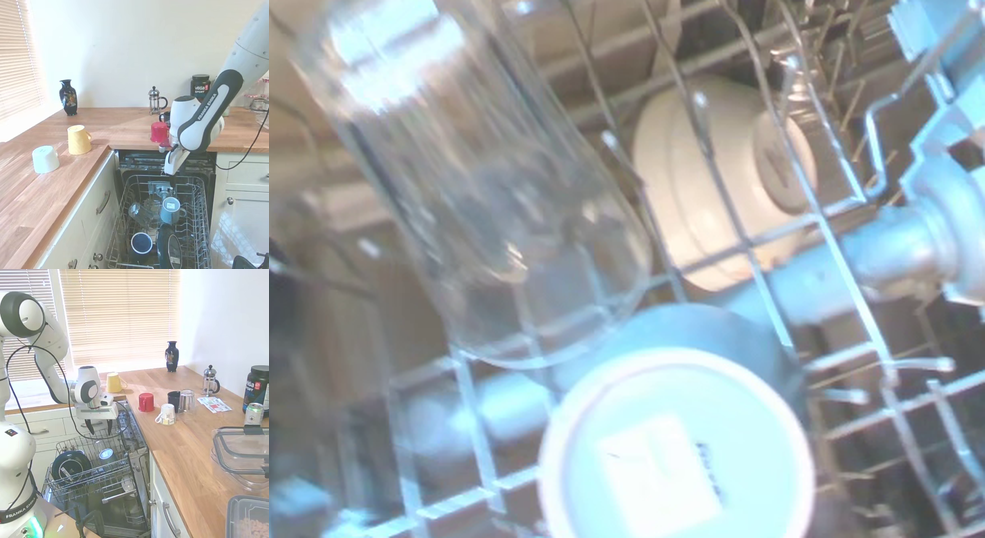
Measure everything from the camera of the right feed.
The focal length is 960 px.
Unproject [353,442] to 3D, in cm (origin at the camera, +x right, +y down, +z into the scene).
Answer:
(-11.6, 7.4, 40.6)

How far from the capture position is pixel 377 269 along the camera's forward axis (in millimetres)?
423

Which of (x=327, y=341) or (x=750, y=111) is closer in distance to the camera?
(x=327, y=341)

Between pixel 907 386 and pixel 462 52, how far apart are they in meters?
0.223

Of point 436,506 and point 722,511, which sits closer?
point 722,511

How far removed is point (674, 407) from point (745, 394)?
0.067ft

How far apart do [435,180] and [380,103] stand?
0.107 ft

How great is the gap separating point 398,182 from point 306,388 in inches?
5.39

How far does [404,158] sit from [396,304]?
0.123 metres

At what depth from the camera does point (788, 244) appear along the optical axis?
401mm

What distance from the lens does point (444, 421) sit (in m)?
0.398

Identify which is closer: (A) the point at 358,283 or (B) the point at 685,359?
(B) the point at 685,359

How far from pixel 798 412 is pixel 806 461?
1.7cm

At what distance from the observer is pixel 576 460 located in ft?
0.903

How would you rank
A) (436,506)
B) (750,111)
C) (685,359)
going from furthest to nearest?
(750,111) > (436,506) > (685,359)

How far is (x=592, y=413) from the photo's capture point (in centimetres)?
27.5

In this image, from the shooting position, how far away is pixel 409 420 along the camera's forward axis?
401 millimetres

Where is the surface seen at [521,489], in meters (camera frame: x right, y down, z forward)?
(-0.043, 0.089, 0.389)

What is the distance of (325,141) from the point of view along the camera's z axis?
42.9cm

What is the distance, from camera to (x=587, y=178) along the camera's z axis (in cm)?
34.9

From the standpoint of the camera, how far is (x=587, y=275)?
0.360 meters

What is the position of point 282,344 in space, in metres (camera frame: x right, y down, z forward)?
(-0.145, 0.032, 0.404)

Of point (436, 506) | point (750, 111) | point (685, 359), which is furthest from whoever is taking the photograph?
point (750, 111)
